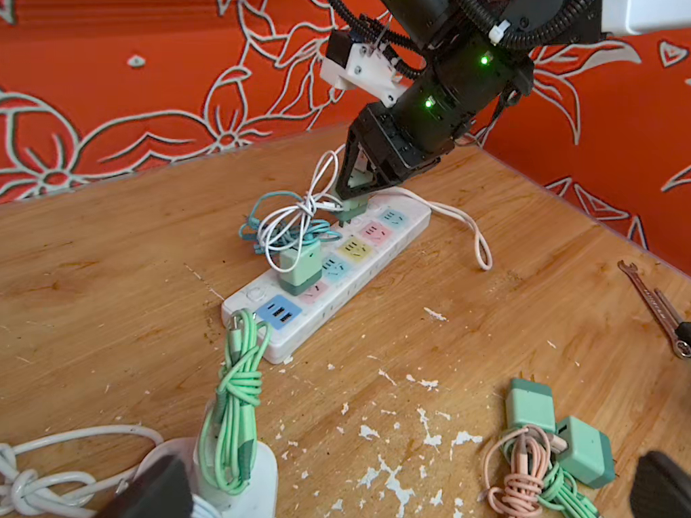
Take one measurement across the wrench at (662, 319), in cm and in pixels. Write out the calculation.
Physical size ≈ 15.5 cm
Edge pixels: (625, 262), (687, 357)
Size in pixels = √((687 − 625)² + (357 − 262)²) = 113 px
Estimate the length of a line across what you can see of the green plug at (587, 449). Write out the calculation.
Physical size ≈ 4.4 cm
Edge pixels: (573, 475), (598, 431)
Size in pixels = √((598 − 573)² + (475 − 431)²) = 51 px
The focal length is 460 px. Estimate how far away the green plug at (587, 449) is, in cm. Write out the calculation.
Depth = focal length × physical size ÷ size in pixels = 460 × 4.4 ÷ 51 = 39.7 cm
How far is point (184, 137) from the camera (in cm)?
69.4
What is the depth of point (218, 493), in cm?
30.9
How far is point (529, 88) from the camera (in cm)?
37.2
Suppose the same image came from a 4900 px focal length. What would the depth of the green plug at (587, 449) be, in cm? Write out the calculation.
Depth = focal length × physical size ÷ size in pixels = 4900 × 4.4 ÷ 51 = 422.7 cm
